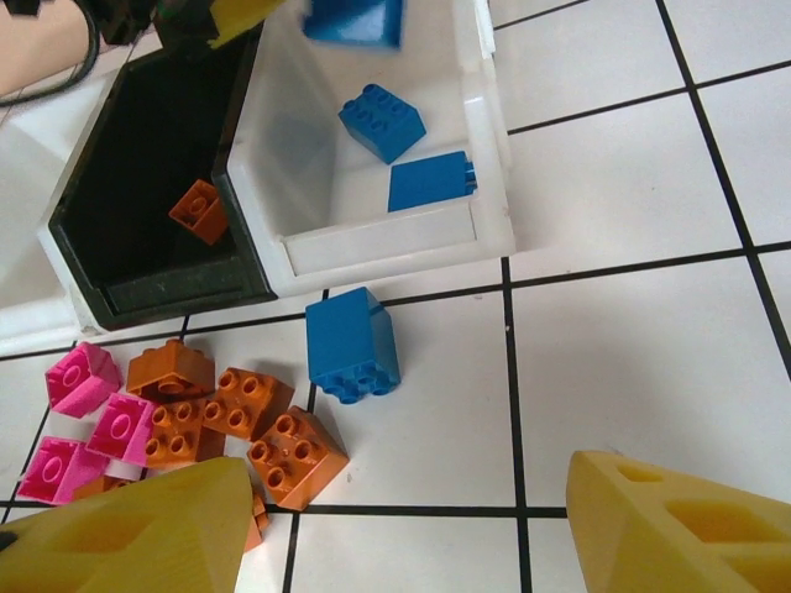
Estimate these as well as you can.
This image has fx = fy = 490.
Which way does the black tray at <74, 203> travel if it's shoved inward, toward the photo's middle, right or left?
right
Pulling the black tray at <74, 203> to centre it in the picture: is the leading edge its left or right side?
right
